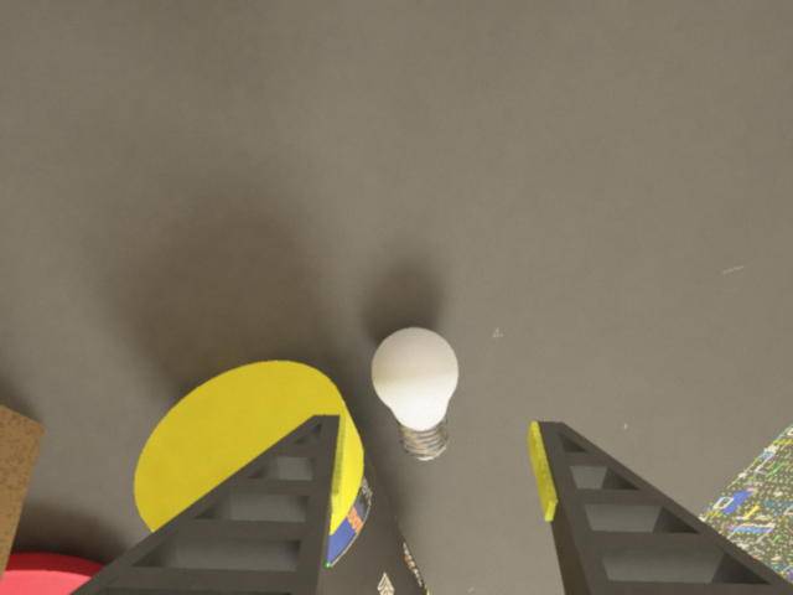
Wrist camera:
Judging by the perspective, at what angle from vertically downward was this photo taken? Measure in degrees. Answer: Around 39 deg
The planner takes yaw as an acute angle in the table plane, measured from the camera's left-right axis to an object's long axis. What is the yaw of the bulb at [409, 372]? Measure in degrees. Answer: Around 83 deg
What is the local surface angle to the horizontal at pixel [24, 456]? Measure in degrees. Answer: Around 90 deg
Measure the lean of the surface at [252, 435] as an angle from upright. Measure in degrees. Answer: Around 0 deg
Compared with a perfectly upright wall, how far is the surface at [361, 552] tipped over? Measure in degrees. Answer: Around 47 deg
